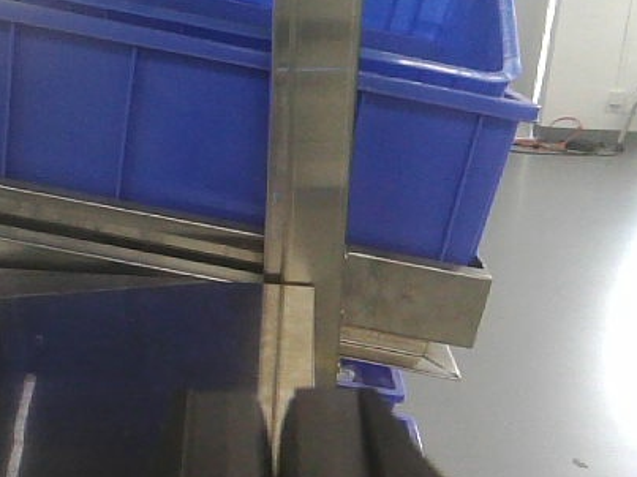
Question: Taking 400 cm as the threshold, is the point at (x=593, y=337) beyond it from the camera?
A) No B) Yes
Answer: A

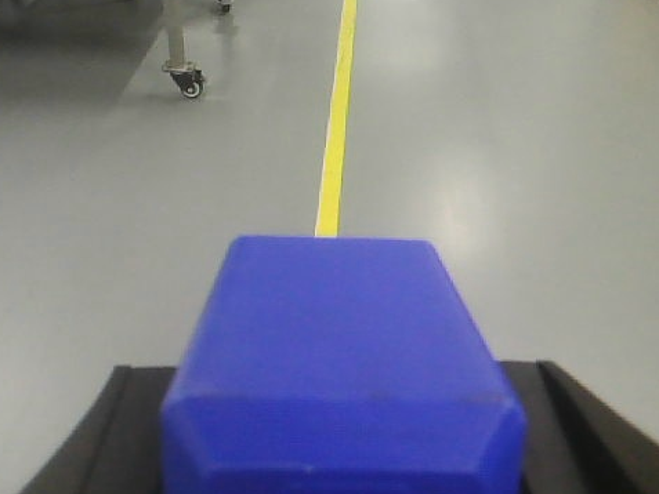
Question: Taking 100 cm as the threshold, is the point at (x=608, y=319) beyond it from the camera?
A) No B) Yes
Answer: B

